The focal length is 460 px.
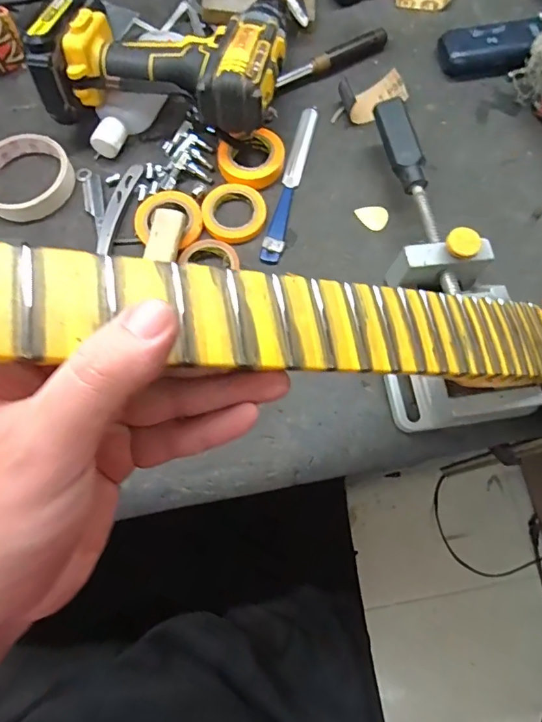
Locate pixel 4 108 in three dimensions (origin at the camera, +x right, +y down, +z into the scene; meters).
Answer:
(-0.281, -0.266, 0.487)

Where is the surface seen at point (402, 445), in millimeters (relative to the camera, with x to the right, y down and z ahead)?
(101, 65, 355)

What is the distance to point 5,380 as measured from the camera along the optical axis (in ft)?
0.548

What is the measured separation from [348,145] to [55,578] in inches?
16.90

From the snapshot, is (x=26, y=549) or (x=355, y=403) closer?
(x=26, y=549)

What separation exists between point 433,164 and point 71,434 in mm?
424

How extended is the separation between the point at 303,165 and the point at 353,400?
23.2cm

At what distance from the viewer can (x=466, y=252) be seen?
338 mm

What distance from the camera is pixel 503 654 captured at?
3.157 feet

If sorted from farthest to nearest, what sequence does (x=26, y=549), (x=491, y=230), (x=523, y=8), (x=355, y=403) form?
(x=523, y=8) > (x=491, y=230) > (x=355, y=403) > (x=26, y=549)

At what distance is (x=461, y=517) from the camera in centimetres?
104.2

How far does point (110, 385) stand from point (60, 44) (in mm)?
377

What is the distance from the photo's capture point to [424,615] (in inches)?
39.54

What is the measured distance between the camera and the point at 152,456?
8.55 inches

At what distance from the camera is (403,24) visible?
50.4 cm

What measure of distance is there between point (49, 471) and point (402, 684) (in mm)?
1087

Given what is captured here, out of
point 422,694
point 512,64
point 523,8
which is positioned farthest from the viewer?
point 422,694

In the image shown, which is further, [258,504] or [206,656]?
[258,504]

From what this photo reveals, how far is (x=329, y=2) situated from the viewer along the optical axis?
52.1 cm

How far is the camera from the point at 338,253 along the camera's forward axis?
41.0 centimetres

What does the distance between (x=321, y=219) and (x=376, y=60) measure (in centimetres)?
20.6

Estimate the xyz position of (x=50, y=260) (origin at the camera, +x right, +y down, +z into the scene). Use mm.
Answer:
(-82, -37, 173)

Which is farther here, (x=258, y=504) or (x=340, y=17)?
(x=258, y=504)
